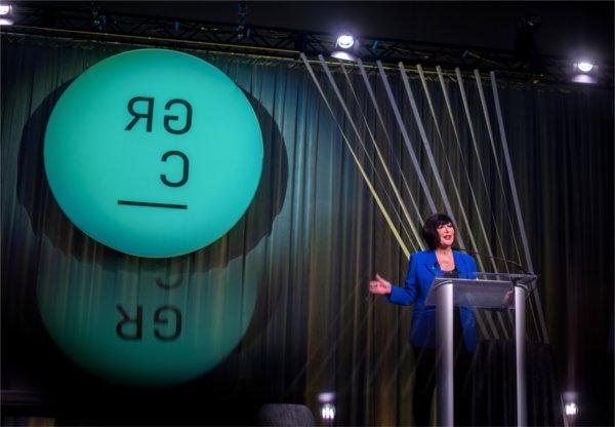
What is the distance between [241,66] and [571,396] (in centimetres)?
377

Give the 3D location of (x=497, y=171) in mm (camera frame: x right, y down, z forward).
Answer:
(1598, -349, 6434)

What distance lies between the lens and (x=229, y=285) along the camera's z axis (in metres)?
5.93

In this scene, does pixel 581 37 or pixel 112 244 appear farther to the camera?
pixel 581 37

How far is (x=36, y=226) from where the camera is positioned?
5.81 m

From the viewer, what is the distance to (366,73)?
6395mm

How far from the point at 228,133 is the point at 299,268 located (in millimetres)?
1187

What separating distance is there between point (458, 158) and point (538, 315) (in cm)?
143

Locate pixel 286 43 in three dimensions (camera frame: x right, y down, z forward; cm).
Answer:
(-17, -138, 621)

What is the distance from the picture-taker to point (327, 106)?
629cm

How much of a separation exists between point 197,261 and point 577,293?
124 inches

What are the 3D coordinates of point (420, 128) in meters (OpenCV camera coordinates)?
(0.94, -0.70, 6.37)

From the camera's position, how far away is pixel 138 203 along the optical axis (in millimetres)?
5547

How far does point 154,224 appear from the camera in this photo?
18.2 ft

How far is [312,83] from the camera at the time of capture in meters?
6.29

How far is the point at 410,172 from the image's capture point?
6305 mm

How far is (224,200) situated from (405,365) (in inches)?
75.3

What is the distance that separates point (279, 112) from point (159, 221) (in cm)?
139

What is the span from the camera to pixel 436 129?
642 centimetres
